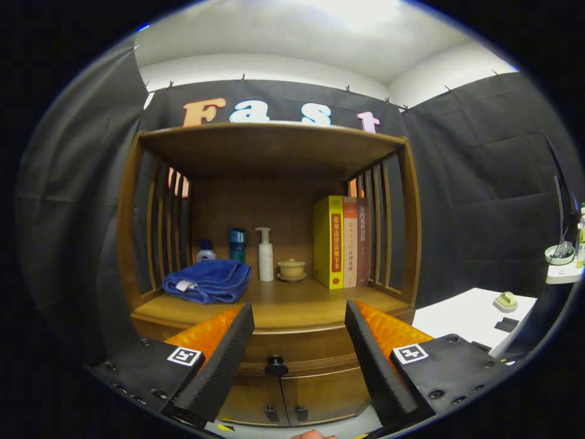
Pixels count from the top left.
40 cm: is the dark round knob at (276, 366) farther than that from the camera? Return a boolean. False
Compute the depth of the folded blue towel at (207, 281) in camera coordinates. 38.1 cm.
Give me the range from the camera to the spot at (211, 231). 64.8 cm.
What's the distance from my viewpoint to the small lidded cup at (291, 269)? 57.3 cm.
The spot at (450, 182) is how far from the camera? 111.0 cm.
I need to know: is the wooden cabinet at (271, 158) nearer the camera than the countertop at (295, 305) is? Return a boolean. False
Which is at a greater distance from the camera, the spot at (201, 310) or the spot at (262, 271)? The spot at (262, 271).
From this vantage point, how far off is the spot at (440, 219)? 118.3 cm.
